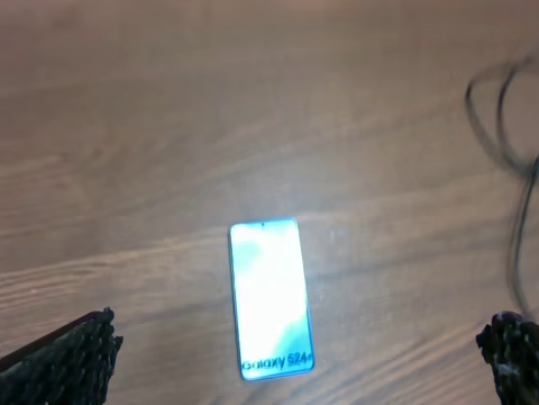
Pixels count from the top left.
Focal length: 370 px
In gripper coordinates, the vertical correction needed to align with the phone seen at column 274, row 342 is 22.2 centimeters down.
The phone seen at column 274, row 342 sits 30.2 centimeters from the gripper's fingertips.
